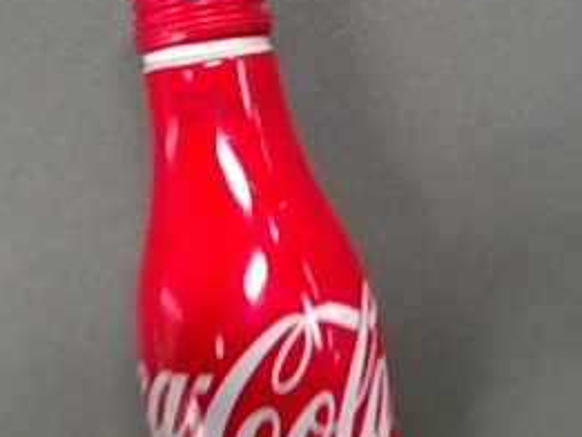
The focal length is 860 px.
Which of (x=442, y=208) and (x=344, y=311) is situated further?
(x=442, y=208)

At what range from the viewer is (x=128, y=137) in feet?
0.665

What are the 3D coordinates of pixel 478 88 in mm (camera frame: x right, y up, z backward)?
(43, 30, -199)

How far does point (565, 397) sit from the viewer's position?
0.210m

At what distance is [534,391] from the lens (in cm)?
21.0

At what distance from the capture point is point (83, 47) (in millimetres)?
200

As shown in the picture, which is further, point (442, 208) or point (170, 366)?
point (442, 208)

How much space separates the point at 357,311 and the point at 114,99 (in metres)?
0.079

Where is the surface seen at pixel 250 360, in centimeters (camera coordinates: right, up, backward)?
(-0.7, -2.6, -15.7)

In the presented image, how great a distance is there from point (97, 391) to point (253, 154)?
84 mm

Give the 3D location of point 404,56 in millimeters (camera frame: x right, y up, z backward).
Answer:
(26, 38, -198)

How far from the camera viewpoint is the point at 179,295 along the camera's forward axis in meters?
0.161

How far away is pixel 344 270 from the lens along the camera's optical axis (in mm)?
166

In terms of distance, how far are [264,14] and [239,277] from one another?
0.052 meters

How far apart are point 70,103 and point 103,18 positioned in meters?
0.021

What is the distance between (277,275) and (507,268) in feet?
0.234

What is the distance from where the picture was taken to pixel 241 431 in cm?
15.9

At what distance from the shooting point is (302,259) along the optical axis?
161mm

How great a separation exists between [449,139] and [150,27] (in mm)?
76

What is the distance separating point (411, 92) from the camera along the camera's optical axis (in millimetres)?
199

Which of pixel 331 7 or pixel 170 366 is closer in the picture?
pixel 170 366
